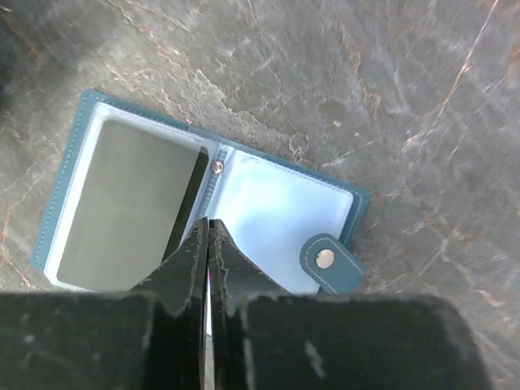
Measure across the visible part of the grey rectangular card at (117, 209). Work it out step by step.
True span ≈ 4.7 cm
Endpoints: (80, 198), (172, 227)
Apparent span = √((172 − 80)² + (227 − 198)²) = 96 px
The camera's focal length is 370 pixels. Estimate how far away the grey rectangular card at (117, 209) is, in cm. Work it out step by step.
Distance from the camera = focal length × true span ÷ apparent span = 370 × 4.7 ÷ 96 = 18.1 cm
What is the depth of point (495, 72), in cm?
18.5
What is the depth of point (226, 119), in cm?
19.5
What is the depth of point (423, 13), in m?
0.184
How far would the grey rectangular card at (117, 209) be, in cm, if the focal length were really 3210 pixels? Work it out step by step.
Distance from the camera = focal length × true span ÷ apparent span = 3210 × 4.7 ÷ 96 = 157.2 cm
